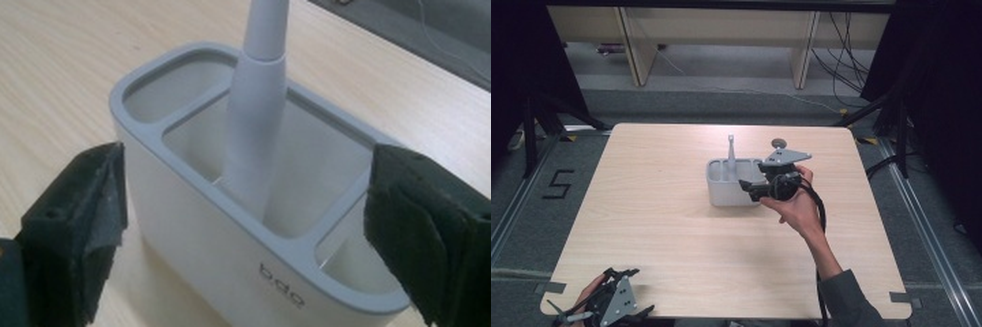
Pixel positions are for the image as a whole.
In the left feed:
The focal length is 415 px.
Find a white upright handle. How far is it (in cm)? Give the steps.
Location: (261, 94)
Endpoints: (239, 61), (284, 68)
Apparent span = sqrt((284 - 239)^2 + (68 - 61)^2) = 46 px
Actual span ≈ 1.7 cm
Depth = focal length * actual span / apparent span = 415 * 1.7 / 46 = 15.3 cm
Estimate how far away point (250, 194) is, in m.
0.194
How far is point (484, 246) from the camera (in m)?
0.067
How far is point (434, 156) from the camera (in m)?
0.320
